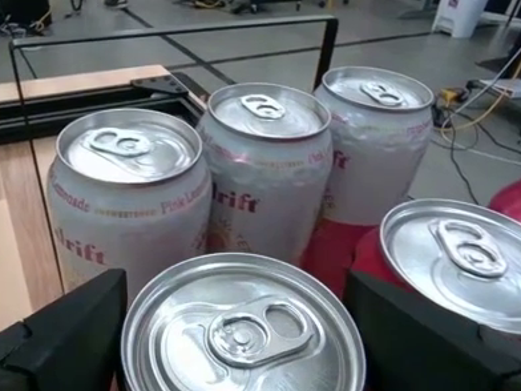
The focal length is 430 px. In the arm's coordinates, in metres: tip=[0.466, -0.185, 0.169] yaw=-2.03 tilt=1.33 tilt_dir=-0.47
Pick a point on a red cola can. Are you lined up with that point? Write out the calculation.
Red cola can: at (241, 371)
Going straight down, the gripper lands at: (239, 288)
Offset right in the image ≈ -0.002 m
Offset up in the image ≈ -0.025 m
Image right, in the arm's axes = (cos(yaw), sin(yaw)) = (cos(-2.03), sin(-2.03)) = (-0.443, -0.896)
Image up, in the arm's axes = (-sin(yaw), cos(yaw)) = (0.896, -0.443)
Move = offset right · image right + offset up · image up = -0.002 · (-0.443, -0.896) + (-0.025) · (0.896, -0.443) = (-0.022, 0.013) m
Goal = tip + move = (0.466, -0.185) + (-0.022, 0.013) = (0.444, -0.172) m
Distance to move = √((-0.022)² + 0.013²) = 0.026 m
Lined up (within 0.02 m)? 0.026 ≥ 0.02, so no
